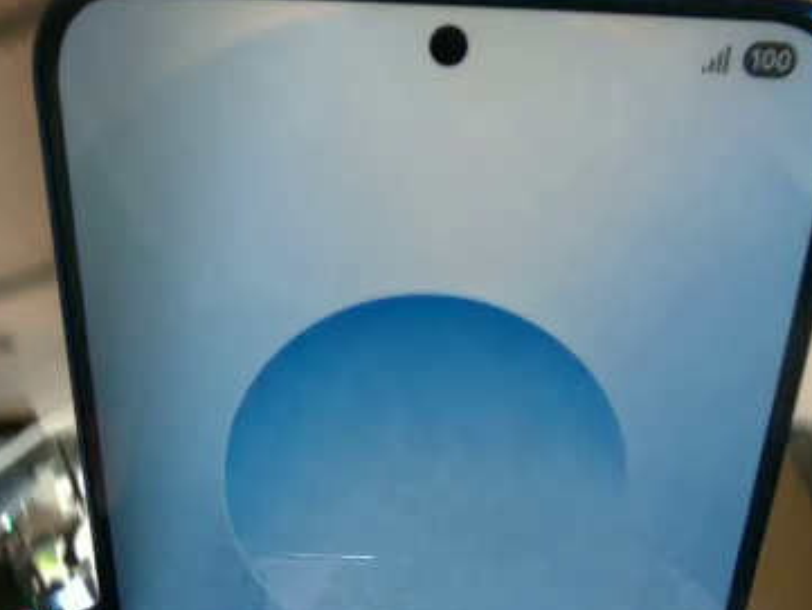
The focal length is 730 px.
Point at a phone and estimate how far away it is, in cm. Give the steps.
Position in the image: (446, 214)
Endpoints: (77, 398), (792, 398)
Span in the image = 792 − 77 = 715 px
Actual span ≈ 7.4 cm
Depth = focal length × actual span / span in the image = 730 × 7.4 / 715 = 7.6 cm
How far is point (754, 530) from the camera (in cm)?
7.9
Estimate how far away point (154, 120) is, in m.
0.067
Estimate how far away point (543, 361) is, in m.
0.073
